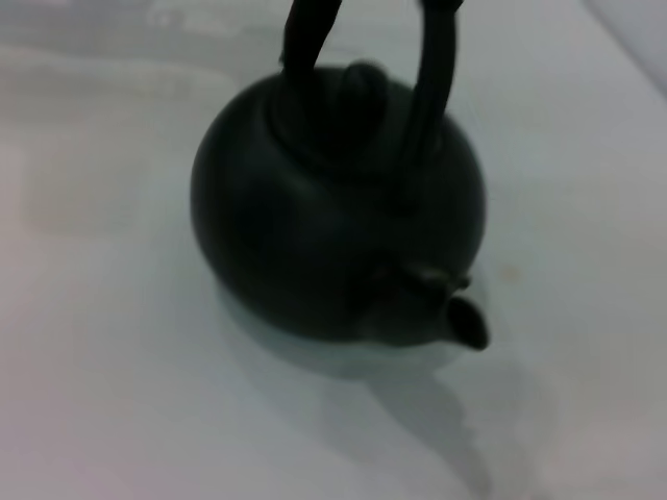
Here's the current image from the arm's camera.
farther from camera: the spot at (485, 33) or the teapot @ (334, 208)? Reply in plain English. Of the spot at (485, 33) and the teapot @ (334, 208), the camera is farther from the spot at (485, 33).
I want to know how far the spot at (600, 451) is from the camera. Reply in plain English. In camera coordinates, the spot at (600, 451) has a depth of 28 cm.
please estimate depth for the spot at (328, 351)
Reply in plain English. The z-distance from the camera to the spot at (328, 351) is 29 cm.
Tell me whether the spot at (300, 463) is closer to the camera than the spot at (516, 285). yes
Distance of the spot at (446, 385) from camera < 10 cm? no
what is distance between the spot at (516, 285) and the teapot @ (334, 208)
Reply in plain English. The spot at (516, 285) and the teapot @ (334, 208) are 15 cm apart.
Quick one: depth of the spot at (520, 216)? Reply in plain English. In camera coordinates, the spot at (520, 216) has a depth of 38 cm.
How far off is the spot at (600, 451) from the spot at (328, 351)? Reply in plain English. The direct distance between the spot at (328, 351) and the spot at (600, 451) works out to 13 cm.
